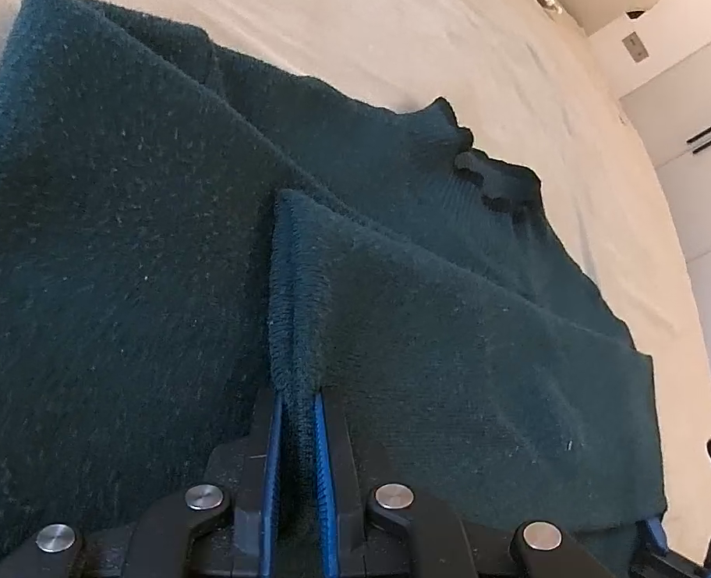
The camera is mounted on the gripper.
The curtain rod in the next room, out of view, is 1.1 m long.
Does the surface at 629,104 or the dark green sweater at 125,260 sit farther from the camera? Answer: The surface at 629,104
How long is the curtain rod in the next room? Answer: 1.1 m
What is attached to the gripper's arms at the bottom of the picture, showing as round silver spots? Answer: Metal screws or pins
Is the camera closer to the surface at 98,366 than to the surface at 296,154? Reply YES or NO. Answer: YES
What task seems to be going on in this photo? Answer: A gripper seems to be folding a garment.
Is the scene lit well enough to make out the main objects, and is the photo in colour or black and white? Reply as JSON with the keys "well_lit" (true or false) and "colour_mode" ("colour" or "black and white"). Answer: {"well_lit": true, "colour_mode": "colour"}
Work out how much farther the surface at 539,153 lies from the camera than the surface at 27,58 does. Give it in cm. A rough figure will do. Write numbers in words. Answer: Thirty-five centimetres
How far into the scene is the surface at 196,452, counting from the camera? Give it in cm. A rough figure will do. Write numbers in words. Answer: Thirteen centimetres
